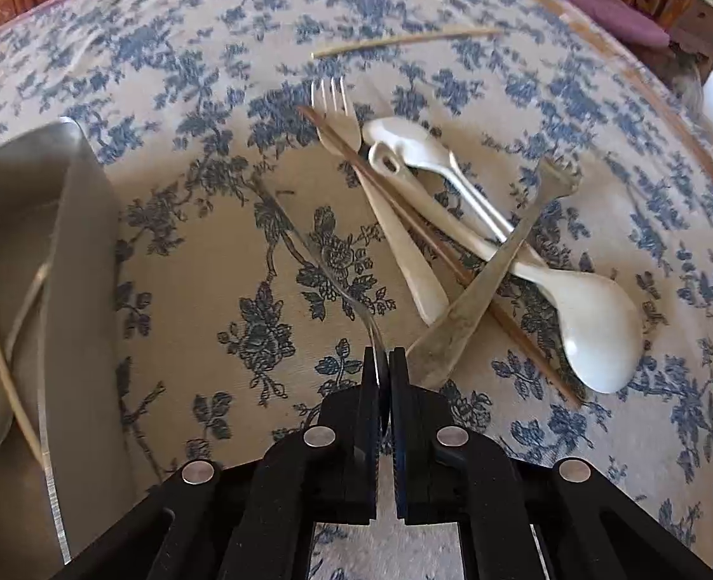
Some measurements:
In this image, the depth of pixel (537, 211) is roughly 18.3 cm.
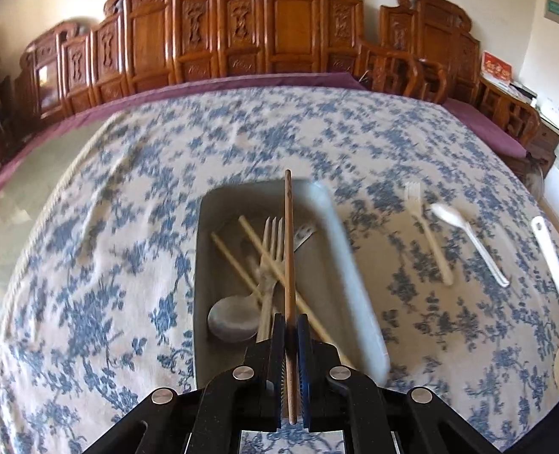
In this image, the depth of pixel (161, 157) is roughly 40.0 cm.
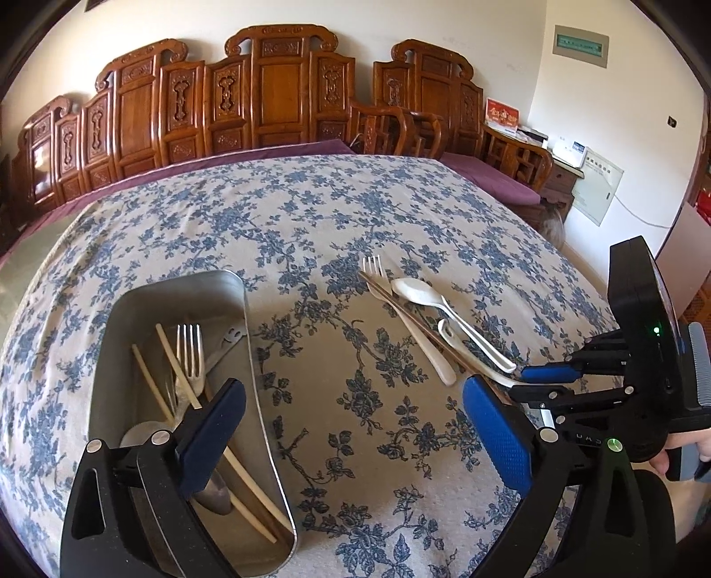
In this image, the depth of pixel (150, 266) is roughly 27.2 cm.
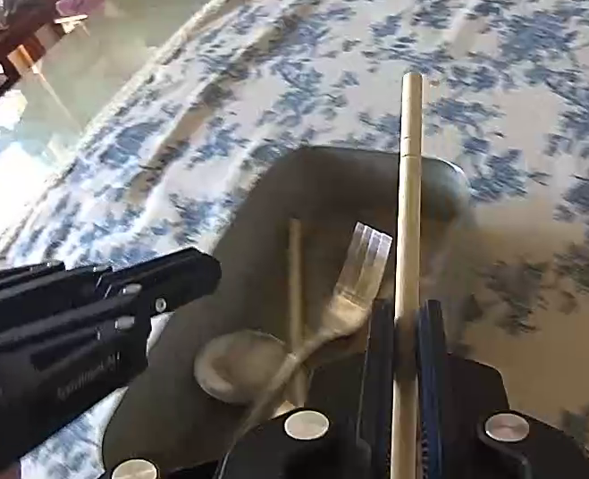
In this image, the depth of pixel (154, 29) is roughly 69.6 cm.
